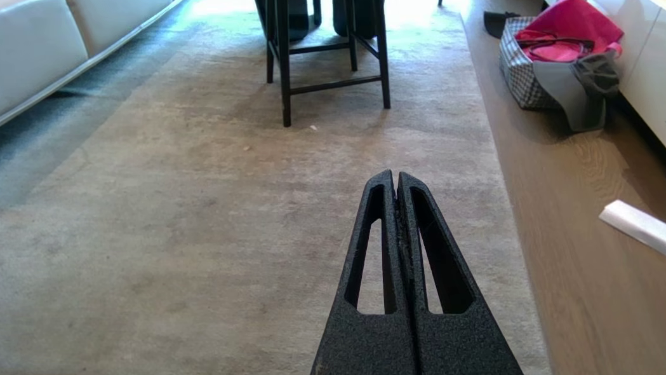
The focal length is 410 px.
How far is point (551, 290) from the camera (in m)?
0.97
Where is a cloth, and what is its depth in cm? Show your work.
Location: (569, 22)
Endpoints: (525, 28), (619, 28)
Size in pixels = 619 − 525 = 94 px
True size ≈ 38.0 cm
Depth = focal length × true size / size in pixels = 410 × 38.0 / 94 = 165.7 cm
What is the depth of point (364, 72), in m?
1.81
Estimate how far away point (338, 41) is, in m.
2.08
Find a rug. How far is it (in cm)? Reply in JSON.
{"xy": [154, 211], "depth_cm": 115.9}
